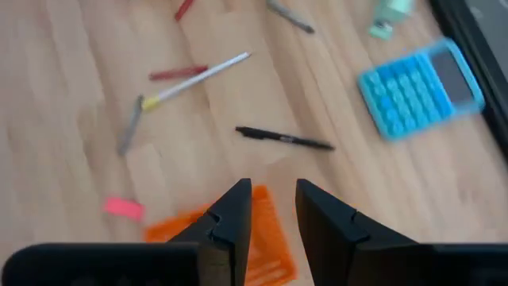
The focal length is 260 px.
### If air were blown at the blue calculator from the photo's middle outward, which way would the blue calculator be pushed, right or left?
right

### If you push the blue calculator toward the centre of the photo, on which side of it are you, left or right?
right

